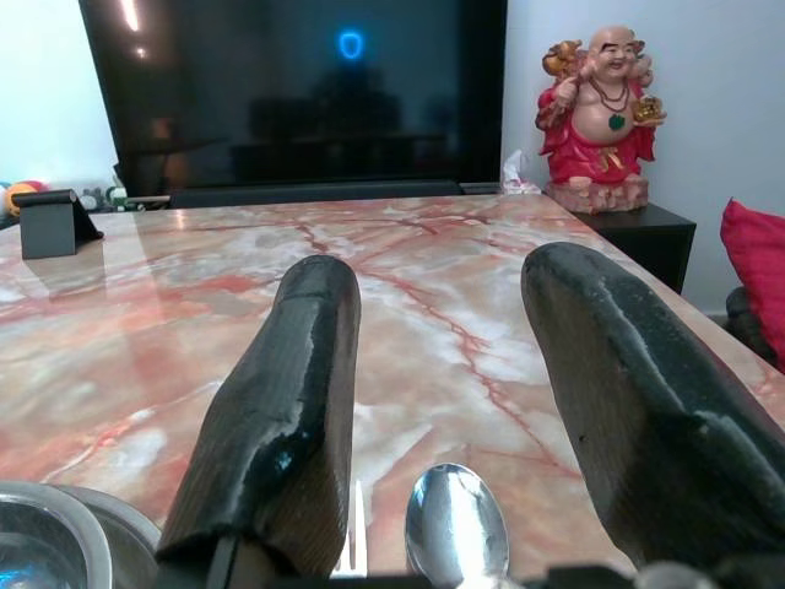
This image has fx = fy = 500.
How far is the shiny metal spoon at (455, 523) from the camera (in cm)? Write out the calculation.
True size ≈ 4.1 cm
Endpoints: (405, 536), (500, 512)
Size in the image = √((500 - 405)² + (536 - 512)²) = 98 px
Depth = focal length · true size / size in the image = 500 · 4.1 / 98 = 20.9 cm
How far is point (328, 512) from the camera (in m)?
0.07
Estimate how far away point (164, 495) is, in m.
0.24
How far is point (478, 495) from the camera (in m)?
0.20
